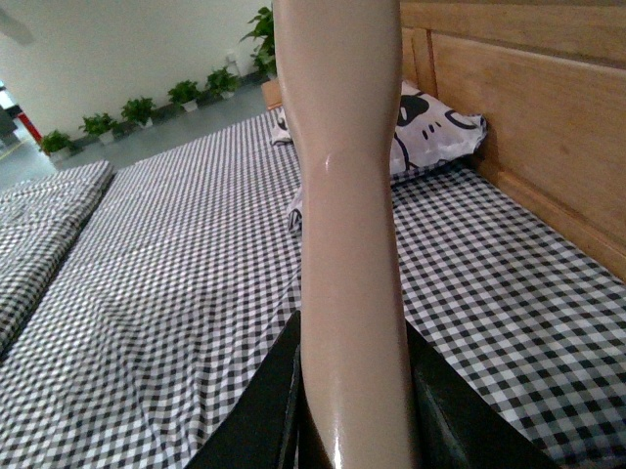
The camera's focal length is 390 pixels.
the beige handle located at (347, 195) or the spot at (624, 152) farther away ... spot at (624, 152)
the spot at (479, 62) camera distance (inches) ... 25.1
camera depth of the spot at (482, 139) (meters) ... 0.696
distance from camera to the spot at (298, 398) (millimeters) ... 79
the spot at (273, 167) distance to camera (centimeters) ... 107.2
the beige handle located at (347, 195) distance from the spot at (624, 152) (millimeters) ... 480
